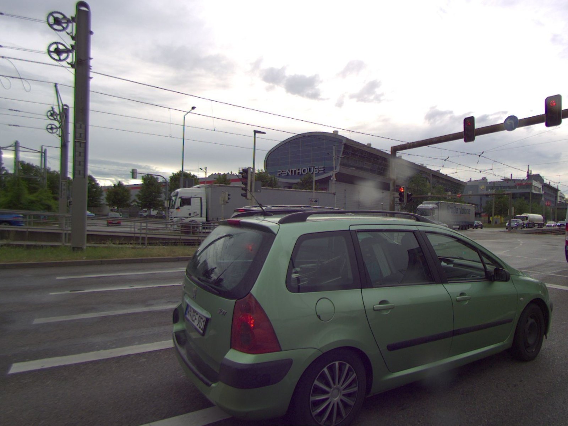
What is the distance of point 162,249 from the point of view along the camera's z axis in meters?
11.2

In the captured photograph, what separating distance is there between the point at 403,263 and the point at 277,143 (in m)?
75.5

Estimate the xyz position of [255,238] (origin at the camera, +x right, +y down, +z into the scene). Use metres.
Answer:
(-0.18, 0.16, 2.31)

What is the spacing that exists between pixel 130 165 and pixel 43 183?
1151 cm

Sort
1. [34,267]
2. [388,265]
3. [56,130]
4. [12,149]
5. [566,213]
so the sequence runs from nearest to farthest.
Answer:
[388,265], [34,267], [566,213], [56,130], [12,149]

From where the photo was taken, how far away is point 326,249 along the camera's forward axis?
117 inches

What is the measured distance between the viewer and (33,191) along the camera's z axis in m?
41.5

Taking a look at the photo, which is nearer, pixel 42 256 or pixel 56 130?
pixel 42 256

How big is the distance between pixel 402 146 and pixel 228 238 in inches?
718

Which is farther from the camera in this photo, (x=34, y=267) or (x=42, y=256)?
(x=42, y=256)

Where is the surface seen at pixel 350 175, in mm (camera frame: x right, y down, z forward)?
(14025, -7546, 73016)

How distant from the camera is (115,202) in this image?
257 feet

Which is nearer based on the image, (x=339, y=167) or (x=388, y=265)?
(x=388, y=265)

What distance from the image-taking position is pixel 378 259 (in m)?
3.02

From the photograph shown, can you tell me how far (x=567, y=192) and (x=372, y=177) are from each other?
70215mm

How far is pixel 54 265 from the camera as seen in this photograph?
29.6ft

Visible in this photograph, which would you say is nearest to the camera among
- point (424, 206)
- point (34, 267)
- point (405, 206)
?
point (34, 267)

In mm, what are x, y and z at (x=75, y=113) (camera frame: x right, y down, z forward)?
(-6274, -2902, 10994)

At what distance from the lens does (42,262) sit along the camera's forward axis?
9.14m

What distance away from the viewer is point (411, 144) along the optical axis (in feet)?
59.5

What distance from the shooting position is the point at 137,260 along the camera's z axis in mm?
9906

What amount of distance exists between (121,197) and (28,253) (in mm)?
74858

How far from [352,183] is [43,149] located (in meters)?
56.7
